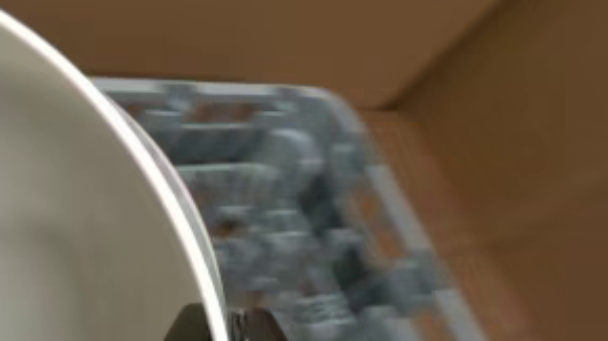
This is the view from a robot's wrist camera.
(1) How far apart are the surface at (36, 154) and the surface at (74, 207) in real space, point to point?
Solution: 1.2 centimeters
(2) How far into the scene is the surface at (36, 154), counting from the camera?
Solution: 11.9 centimeters
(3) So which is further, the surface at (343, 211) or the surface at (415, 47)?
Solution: the surface at (415, 47)
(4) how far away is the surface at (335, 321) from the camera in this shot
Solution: 50.0 centimeters
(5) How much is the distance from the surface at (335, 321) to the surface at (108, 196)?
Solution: 39.7 centimeters
